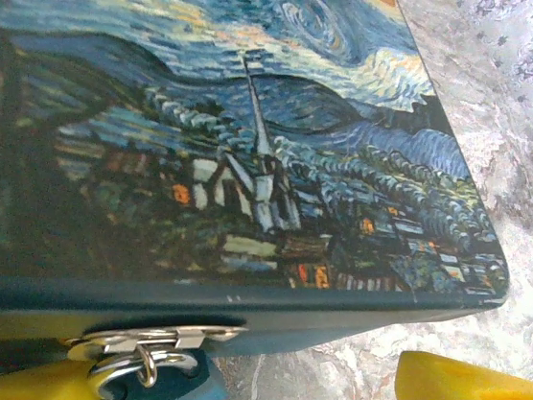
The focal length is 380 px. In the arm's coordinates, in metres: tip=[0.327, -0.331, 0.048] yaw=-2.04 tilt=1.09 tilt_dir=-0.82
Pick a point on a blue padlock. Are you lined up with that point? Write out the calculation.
Blue padlock: at (169, 388)
Going straight down, the gripper lands at: (255, 372)
Error right in the picture: about -0.023 m
Error up in the picture: about -0.006 m
Picture right, in the arm's axes = (cos(yaw), sin(yaw)) = (cos(-2.04), sin(-2.04)) = (-0.452, -0.892)
Picture up, in the arm's axes = (-sin(yaw), cos(yaw)) = (0.892, -0.452)
Move = error right * picture right + error up * picture up = -0.023 * (-0.452, -0.892) + (-0.006) * (0.892, -0.452) = (0.005, 0.023) m
Goal = tip + move = (0.327, -0.331) + (0.005, 0.023) = (0.332, -0.308) m
Length of the move = sqrt(0.005^2 + 0.023^2) = 0.024 m
Lined up (within 0.02 m)? 0.024 >= 0.02, so no
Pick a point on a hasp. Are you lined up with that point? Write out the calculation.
Hasp: at (164, 338)
Going straight down, the gripper lands at: (255, 372)
Error right in the picture: about -0.030 m
Error up in the picture: about 0.000 m
Picture right, in the arm's axes = (cos(yaw), sin(yaw)) = (cos(-2.04), sin(-2.04)) = (-0.452, -0.892)
Picture up, in the arm's axes = (-sin(yaw), cos(yaw)) = (0.892, -0.452)
Move = error right * picture right + error up * picture up = -0.030 * (-0.452, -0.892) + 0.000 * (0.892, -0.452) = (0.014, 0.027) m
Goal = tip + move = (0.327, -0.331) + (0.014, 0.027) = (0.341, -0.304) m
Length of the move = sqrt(0.014^2 + 0.027^2) = 0.030 m
Lined up (within 0.02 m)? 0.030 >= 0.02, so no
